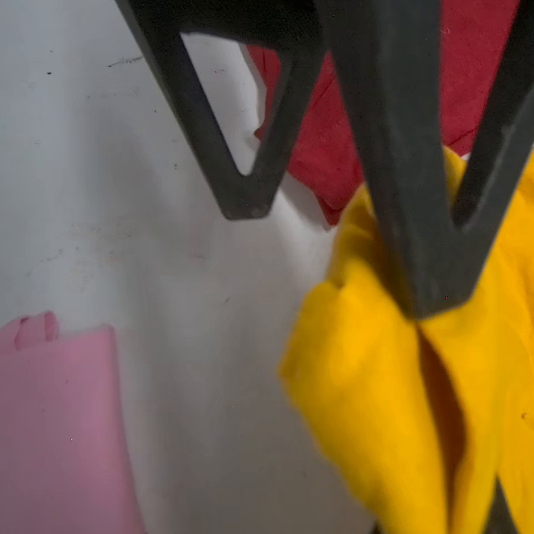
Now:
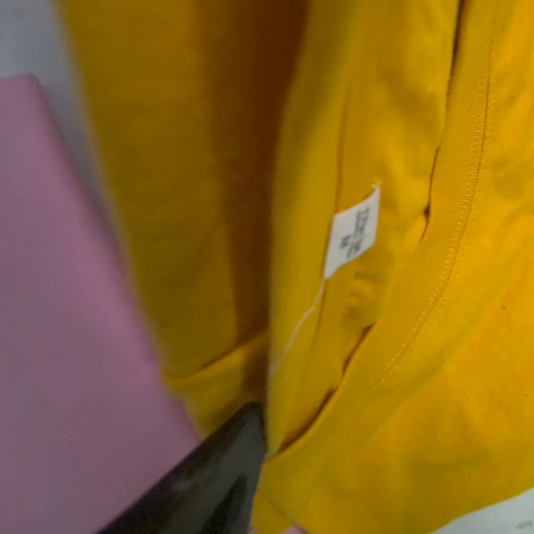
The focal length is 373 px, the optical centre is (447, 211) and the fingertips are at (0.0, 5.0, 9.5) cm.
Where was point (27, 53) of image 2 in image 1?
[112, 298]
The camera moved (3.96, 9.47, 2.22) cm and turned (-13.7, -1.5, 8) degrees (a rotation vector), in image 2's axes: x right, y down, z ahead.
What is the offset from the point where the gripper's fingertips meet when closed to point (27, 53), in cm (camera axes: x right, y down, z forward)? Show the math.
In image 1: (112, 298)
Lens distortion: small
Corrected for the turn = (112, 298) rotated by (13.7, 1.5, -8) degrees = (150, 249)
Parallax in y = 249 − 53 = 196 px
Pixels from centre = 249 − 211 = 38 px
Depth = (focal length × move down − pixels from centre × move ahead) / parallax = (373 × 9.47 − 38 × 2.22) / 196 = (3532.31 − 84.36) / 196 = 3447.95 / 196 = 17.6 cm
Right of the camera ≈ -20.0 cm
Down from the camera ≈ -7.0 cm
Offset = (right, down, depth) − fingertips = (-20.0, -7.0, 17.6) − (0.0, 5.0, 9.5) = (-20.0, -12.0, 8.1) cm
If I closed now, would that point be between the fingertips? no
